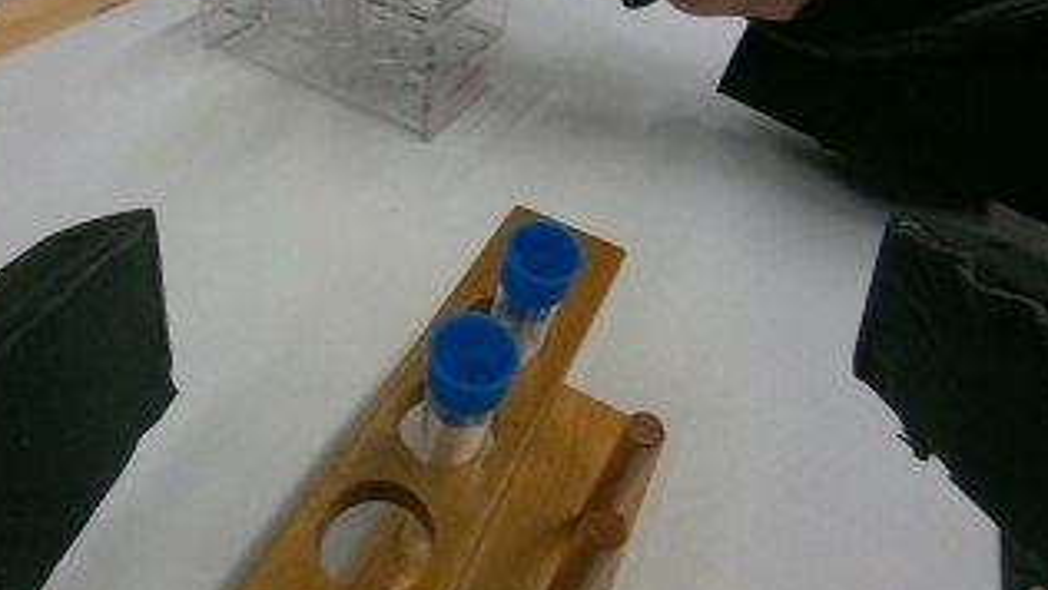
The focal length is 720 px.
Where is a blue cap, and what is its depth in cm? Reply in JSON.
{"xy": [472, 369], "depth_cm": 12.6}
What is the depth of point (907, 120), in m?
0.33
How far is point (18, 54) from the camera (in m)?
0.40
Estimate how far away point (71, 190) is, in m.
0.33
